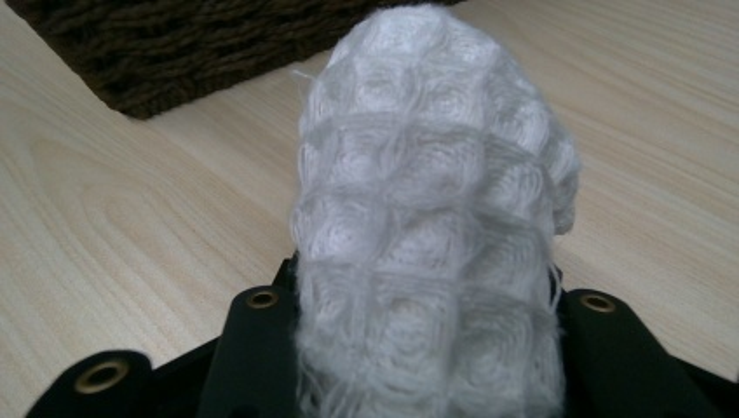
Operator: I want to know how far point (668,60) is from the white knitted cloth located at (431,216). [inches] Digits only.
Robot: 7.6
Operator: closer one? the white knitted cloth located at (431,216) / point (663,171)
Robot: white knitted cloth located at (431,216)
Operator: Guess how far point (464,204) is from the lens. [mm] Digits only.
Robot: 65
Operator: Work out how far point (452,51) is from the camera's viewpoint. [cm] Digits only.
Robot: 7.2
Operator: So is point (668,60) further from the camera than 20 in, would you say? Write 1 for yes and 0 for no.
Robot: 0
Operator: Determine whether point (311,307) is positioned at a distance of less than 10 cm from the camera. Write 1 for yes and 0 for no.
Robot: 1
